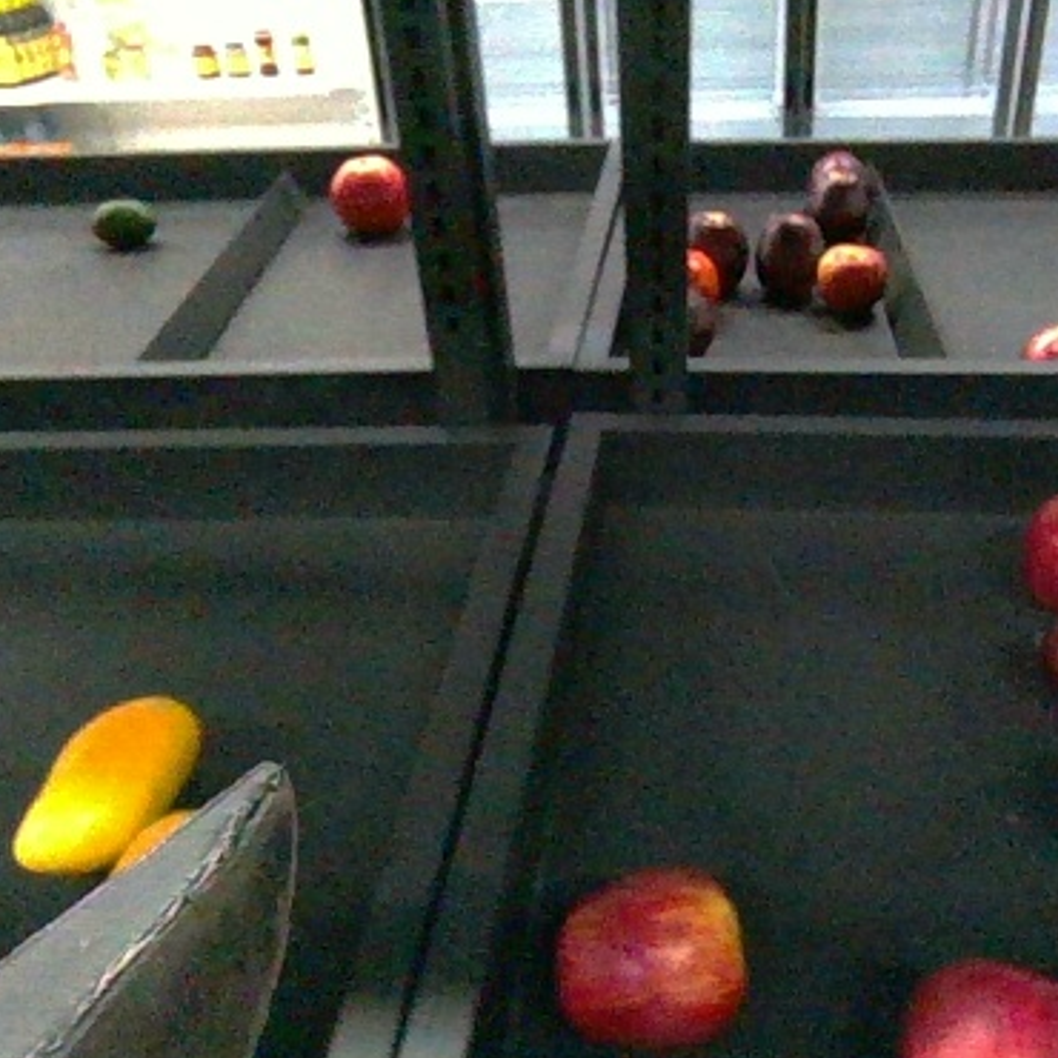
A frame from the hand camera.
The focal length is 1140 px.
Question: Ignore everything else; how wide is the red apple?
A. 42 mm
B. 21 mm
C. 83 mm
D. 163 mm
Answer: C.

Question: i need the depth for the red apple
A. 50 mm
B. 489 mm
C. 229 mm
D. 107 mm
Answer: B.

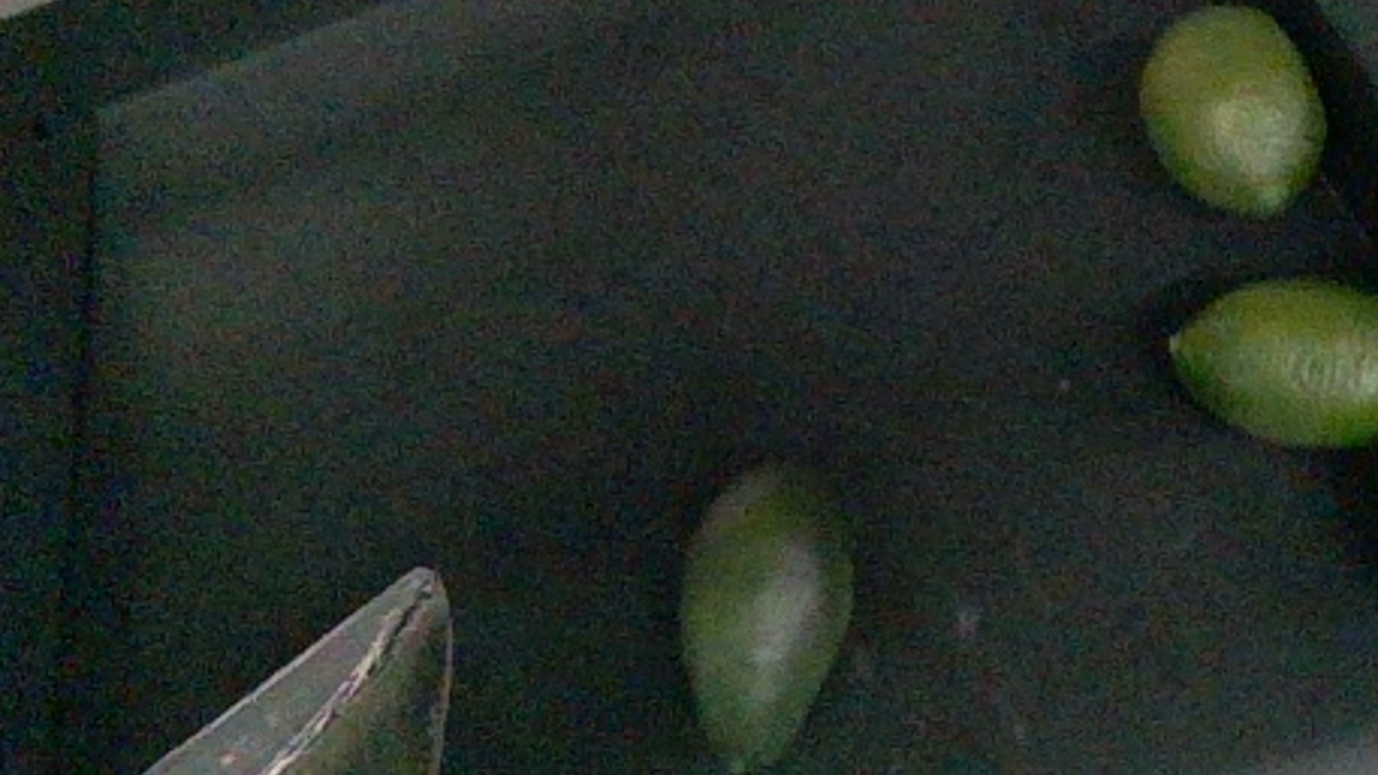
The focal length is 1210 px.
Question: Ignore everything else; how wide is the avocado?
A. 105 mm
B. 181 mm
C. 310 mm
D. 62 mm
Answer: D.

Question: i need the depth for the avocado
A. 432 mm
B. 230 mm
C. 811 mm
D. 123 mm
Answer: A.

